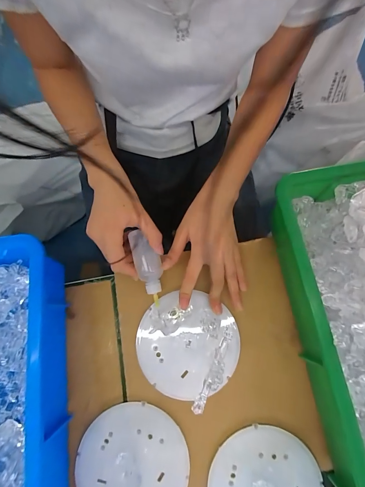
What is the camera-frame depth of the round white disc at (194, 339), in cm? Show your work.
Edges: (194, 290), (194, 401)
Actual size across the line of sight ≈ 14.0 cm
Size in pixels = 401 - 290 = 111 px
Focal length ≈ 260 px
Distance = focal length · actual size / size in pixels = 260 · 14.0 / 111 = 32.8 cm
